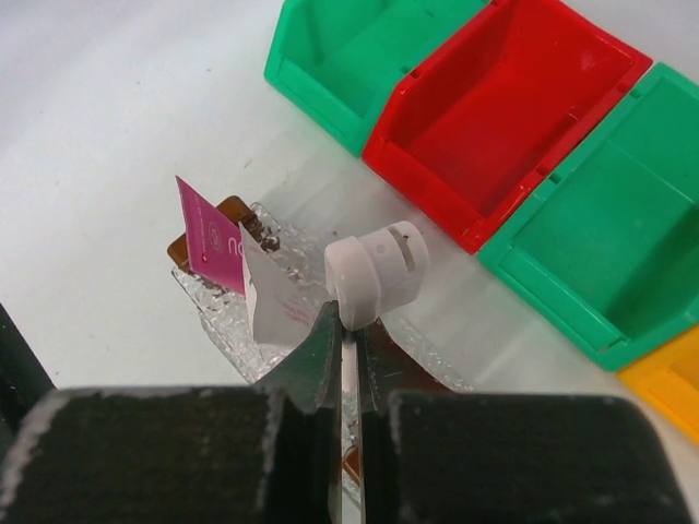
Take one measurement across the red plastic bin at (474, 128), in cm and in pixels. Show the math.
True span ≈ 12.3 cm
Edges: (440, 47), (560, 160)
Span in pixels = √((560 - 440)² + (160 - 47)²) = 165 px
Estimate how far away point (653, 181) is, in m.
0.360
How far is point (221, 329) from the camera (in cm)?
33.1
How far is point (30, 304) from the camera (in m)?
0.359
